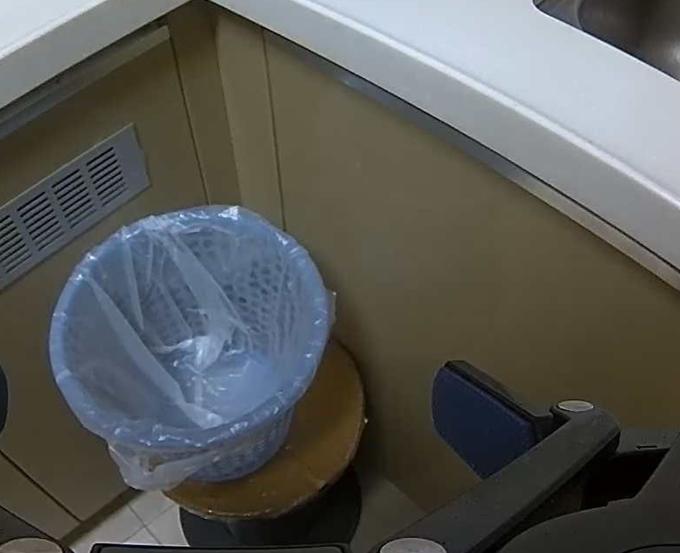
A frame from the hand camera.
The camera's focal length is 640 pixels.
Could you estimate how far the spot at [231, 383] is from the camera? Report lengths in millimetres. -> about 725 millimetres
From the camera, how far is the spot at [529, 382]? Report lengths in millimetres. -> about 513 millimetres
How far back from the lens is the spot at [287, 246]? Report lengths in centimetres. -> about 59.0 centimetres
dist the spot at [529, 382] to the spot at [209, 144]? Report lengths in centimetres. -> about 38.1 centimetres
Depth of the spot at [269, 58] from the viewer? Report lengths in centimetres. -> about 52.1 centimetres
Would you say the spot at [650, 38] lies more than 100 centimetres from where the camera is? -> no
